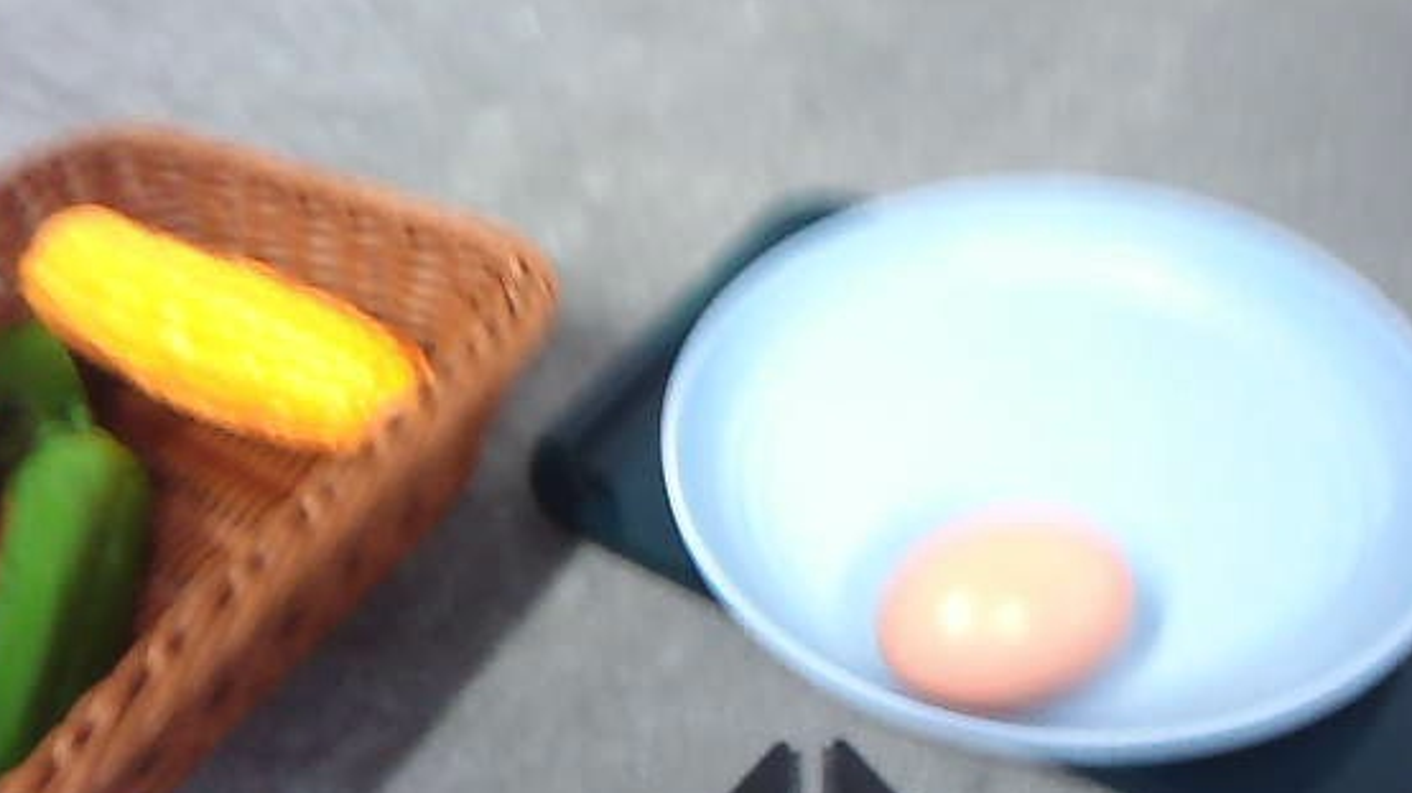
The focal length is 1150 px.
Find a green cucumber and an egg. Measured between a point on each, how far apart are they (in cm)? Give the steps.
Green cucumber: at (57, 628), depth ≈ 26.4 cm
Egg: at (1008, 605), depth ≈ 24.1 cm
Difference in the image plane ≈ 21.3 cm
Depth difference = 26.4 − 24.1 = 2.3 cm
Straight-line distance = √(difference in the image plane² + depth difference²) = √(21.3² + 2.3²) = 21.4 cm
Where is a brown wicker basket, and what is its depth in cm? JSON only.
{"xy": [271, 539], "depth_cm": 24.7}
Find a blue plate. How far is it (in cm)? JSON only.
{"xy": [1132, 355], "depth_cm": 33.5}
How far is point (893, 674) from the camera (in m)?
0.251
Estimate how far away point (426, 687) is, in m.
0.290
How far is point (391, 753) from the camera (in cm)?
27.8
